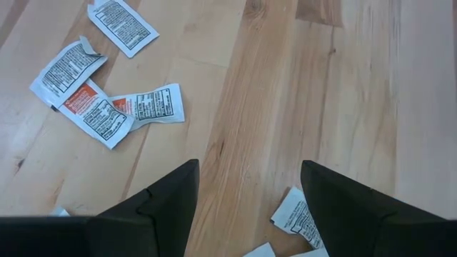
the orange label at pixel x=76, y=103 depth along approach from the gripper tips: 7 centimeters
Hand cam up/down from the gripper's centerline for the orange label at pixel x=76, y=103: Up
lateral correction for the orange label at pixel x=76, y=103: Left: 12 centimeters
